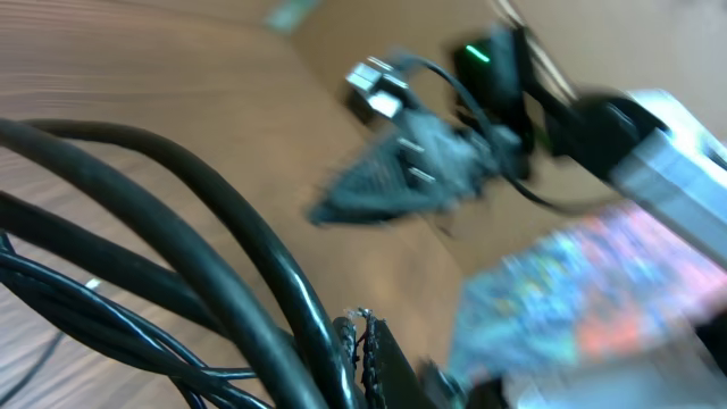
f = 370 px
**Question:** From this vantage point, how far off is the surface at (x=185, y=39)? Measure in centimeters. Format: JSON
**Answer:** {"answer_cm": 62.0}

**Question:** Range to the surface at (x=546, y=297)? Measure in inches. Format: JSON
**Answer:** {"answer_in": 36.9}

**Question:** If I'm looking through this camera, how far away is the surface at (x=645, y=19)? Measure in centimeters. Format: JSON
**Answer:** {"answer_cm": 67.9}

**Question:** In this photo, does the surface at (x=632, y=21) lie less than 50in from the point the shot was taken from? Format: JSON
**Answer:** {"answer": true}

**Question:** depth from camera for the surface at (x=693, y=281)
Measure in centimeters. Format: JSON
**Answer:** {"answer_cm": 79.0}

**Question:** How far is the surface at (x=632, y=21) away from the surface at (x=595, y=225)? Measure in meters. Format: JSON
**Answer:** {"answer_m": 0.421}

